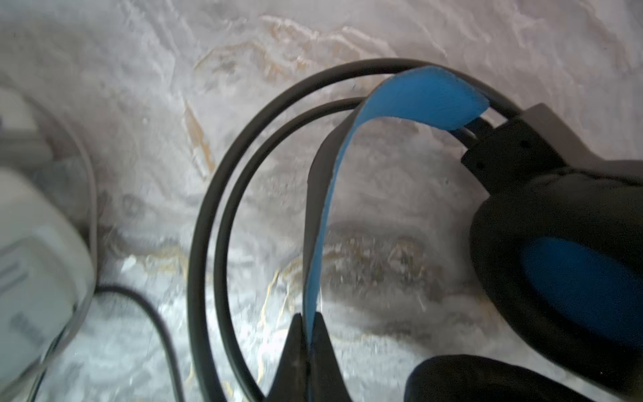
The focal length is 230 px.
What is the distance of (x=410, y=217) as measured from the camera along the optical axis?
0.15m

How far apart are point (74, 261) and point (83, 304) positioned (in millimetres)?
43

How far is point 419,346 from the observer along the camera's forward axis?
15.5 cm

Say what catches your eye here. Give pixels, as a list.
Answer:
- black headset [557, 209]

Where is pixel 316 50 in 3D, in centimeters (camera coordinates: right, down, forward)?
(0.8, -9.3, 15.3)

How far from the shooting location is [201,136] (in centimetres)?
15.5

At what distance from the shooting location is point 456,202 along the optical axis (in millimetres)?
153

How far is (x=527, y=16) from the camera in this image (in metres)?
0.15

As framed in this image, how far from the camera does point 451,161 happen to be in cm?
15.2

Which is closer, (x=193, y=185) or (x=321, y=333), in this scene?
(x=321, y=333)

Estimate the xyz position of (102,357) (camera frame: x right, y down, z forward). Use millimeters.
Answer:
(-144, 108, 159)

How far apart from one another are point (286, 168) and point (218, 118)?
5.6 cm

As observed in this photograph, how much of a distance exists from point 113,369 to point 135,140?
0.15 metres

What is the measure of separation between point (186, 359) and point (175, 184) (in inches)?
4.56

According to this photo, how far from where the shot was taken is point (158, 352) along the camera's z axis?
159mm

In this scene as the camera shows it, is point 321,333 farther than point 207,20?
No

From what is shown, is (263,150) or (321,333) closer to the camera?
(321,333)

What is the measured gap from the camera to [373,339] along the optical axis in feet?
0.51
